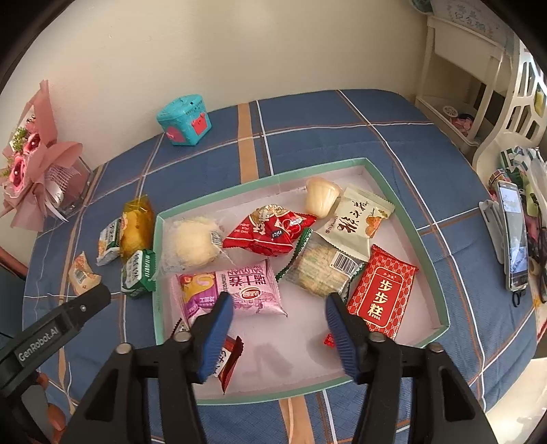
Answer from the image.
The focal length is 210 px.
**Give the depth of the pale lumpy sweet located at [321, 196] relative to the camera. (Unit: millimeters)**
223

**Give the depth of the red patterned sachet located at [381, 293] relative to the camera. (Unit: millimeters)**
176

**Give the depth of the pink pack located at [236, 290] relative to the camera. (Unit: millimeters)**
173

**Give the depth of the crumpled red bag located at [269, 229] relative to the camera. (Unit: millimeters)**
193

**Give the depth of the cream sachet located at [355, 222] relative to the camera. (Unit: millimeters)**
212

**Give the depth of the small red pack located at [229, 358] relative to the camera. (Unit: millimeters)**
163

